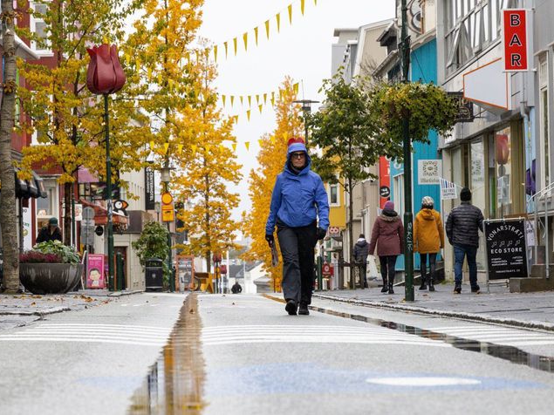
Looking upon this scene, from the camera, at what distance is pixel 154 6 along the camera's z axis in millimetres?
50651

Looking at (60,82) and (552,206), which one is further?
(60,82)

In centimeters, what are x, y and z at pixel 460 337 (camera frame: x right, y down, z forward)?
(142, 101, 1004)

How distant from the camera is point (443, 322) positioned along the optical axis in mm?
13093

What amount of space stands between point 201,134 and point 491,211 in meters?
27.3

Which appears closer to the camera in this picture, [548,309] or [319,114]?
[548,309]

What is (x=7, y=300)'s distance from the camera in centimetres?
2115

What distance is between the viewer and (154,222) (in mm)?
56311

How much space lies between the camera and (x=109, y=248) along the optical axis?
33180 millimetres

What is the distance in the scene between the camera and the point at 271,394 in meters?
5.68

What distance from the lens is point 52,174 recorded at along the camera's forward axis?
2027 inches

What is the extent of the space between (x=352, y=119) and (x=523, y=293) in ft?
55.2

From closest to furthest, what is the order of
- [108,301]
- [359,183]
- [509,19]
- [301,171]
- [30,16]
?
[301,171]
[108,301]
[509,19]
[30,16]
[359,183]

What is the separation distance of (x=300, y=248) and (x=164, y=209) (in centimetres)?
4298

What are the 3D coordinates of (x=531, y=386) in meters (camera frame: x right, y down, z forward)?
(1.19, 0.83, 6.04)

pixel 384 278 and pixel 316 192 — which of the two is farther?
pixel 384 278

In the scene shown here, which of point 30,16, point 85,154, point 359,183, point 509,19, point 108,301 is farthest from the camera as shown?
point 359,183

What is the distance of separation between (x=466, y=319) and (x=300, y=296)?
1.81 metres

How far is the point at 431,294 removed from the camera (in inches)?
928

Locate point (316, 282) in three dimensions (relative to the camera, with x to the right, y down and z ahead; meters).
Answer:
(1.60, 3.07, 52.87)

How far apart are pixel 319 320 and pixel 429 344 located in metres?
3.93

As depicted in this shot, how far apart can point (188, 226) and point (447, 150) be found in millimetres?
27640

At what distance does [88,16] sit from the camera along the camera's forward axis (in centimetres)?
3547
